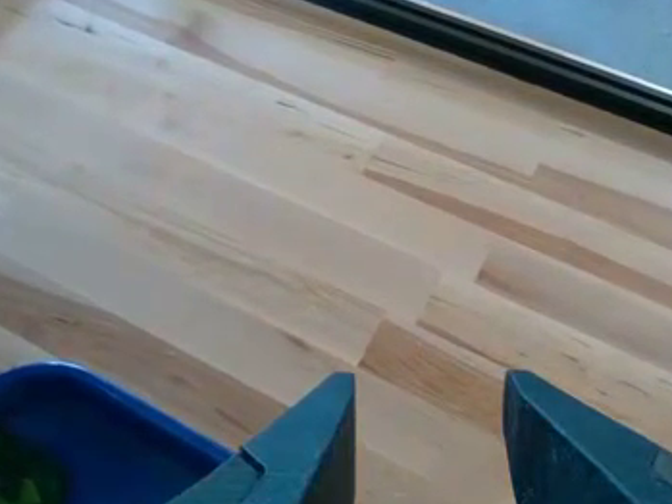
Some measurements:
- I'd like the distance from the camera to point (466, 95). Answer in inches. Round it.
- 20 in
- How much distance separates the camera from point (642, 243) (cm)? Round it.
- 44 cm
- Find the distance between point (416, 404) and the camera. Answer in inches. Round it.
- 16 in
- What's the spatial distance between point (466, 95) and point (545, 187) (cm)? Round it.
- 10 cm
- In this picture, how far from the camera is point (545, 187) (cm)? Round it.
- 46 cm
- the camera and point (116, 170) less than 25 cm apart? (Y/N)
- N
